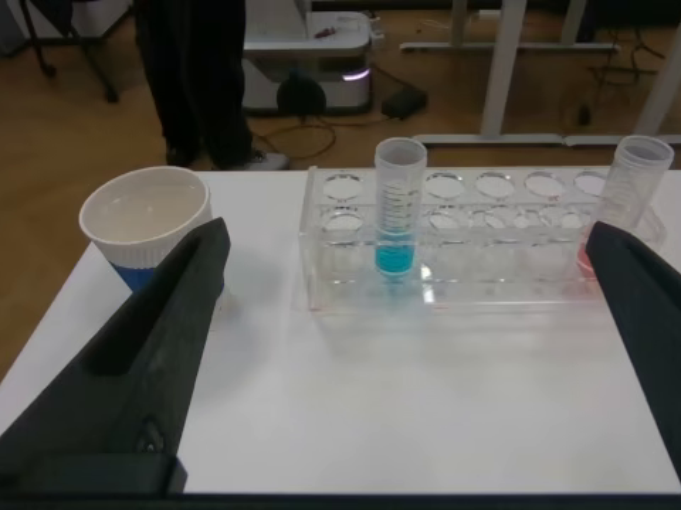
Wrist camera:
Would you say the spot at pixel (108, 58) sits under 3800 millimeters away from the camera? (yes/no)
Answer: Yes
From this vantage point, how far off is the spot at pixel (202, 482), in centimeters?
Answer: It's 26.3 centimeters away.
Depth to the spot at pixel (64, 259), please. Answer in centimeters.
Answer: The camera is 144.2 centimeters from the spot at pixel (64, 259).
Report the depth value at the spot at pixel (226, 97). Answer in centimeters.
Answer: The spot at pixel (226, 97) sits about 139.3 centimeters away.
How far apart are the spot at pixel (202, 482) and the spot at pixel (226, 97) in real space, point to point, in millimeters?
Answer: I get 1307 millimeters.
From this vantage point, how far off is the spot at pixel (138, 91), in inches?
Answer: Close to 87.8 inches.
